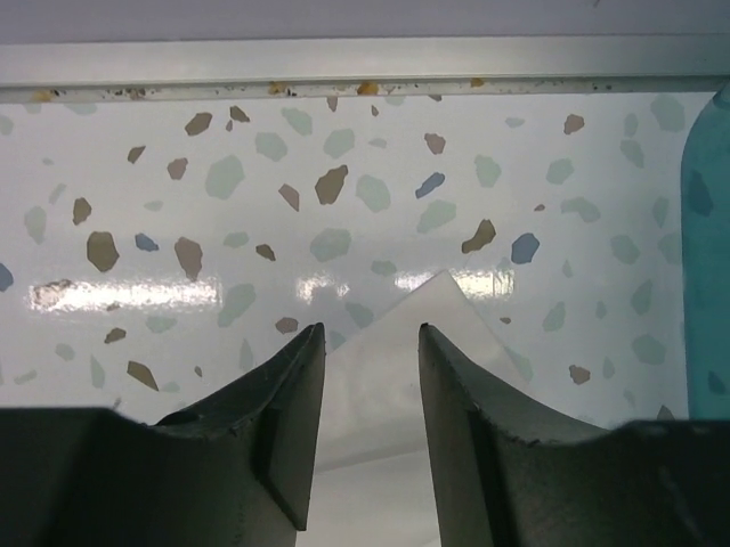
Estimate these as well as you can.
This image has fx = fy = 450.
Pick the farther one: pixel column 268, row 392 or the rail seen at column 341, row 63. I'd go with the rail seen at column 341, row 63.
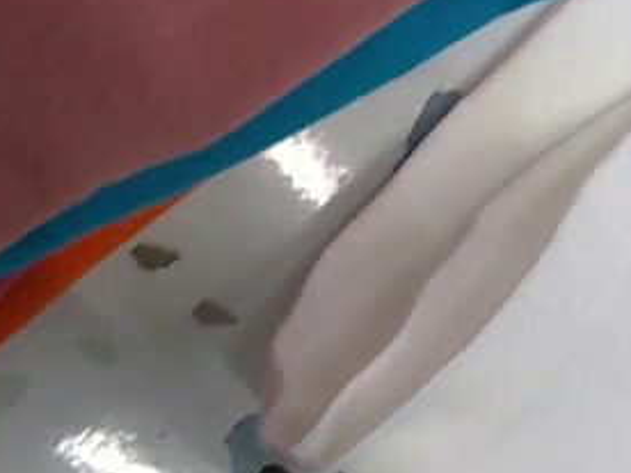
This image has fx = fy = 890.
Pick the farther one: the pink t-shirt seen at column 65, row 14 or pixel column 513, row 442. I'd go with pixel column 513, row 442.
